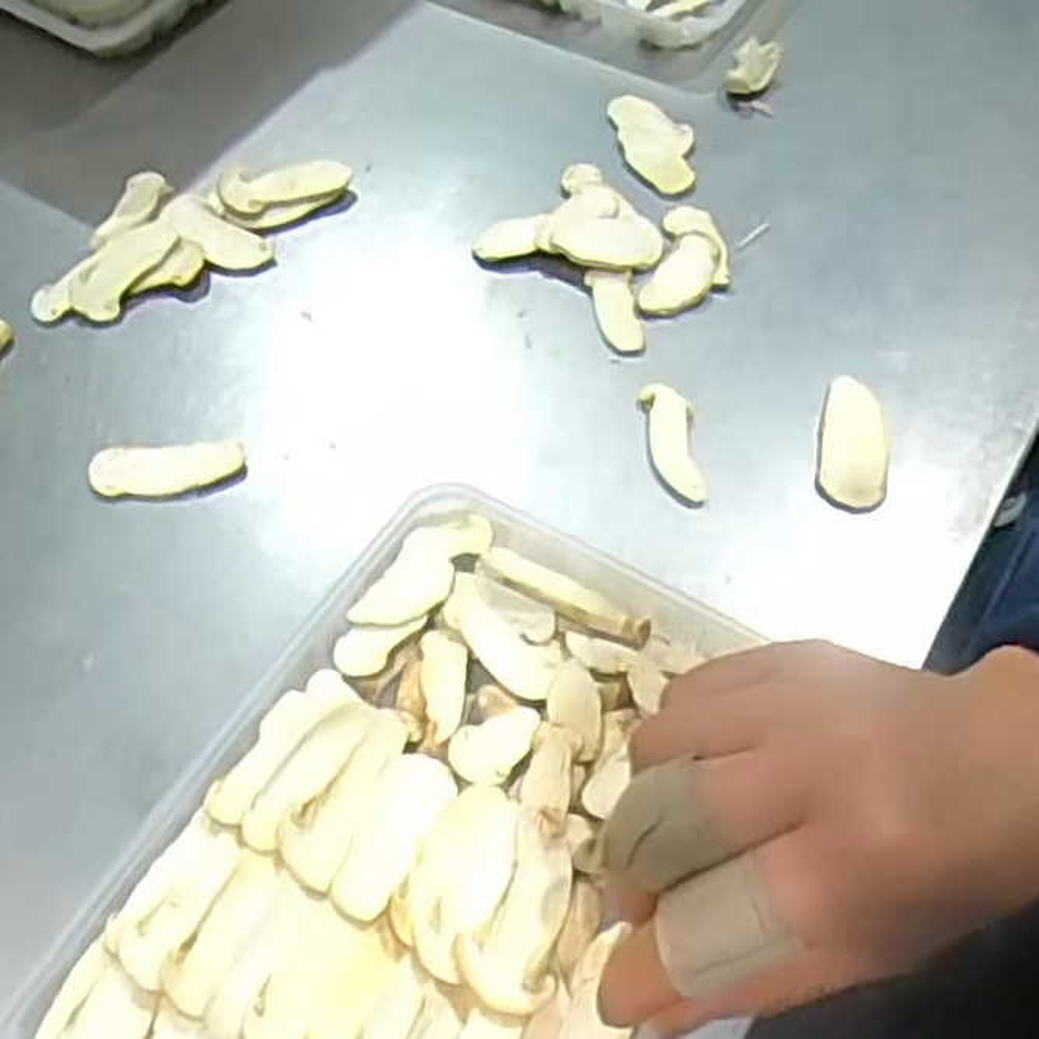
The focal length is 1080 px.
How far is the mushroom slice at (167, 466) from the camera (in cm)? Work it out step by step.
Edge pixels: (87, 475), (246, 466)
Physical size ≈ 6.2 cm
Size in pixels = √((246 − 87)² + (475 − 466)²) = 159 px
Distance = focal length × physical size / size in pixels = 1080 × 6.2 / 159 = 42.1 cm
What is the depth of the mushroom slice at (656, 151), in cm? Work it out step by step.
Edge pixels: (607, 118), (695, 173)
Physical size ≈ 5.0 cm
Size in pixels = √((695 − 607)² + (173 − 118)²) = 104 px
Distance = focal length × physical size / size in pixels = 1080 × 5.0 / 104 = 51.9 cm
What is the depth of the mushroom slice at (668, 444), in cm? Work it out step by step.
Edge pixels: (661, 383), (683, 503)
Physical size ≈ 4.7 cm
Size in pixels = √((683 − 661)² + (503 − 383)²) = 122 px
Distance = focal length × physical size / size in pixels = 1080 × 4.7 / 122 = 41.6 cm
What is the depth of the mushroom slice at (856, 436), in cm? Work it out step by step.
Edge pixels: (856, 379), (848, 512)
Physical size ≈ 5.1 cm
Size in pixels = √((856 − 848)² + (512 − 379)²) = 133 px
Distance = focal length × physical size / size in pixels = 1080 × 5.1 / 133 = 41.4 cm
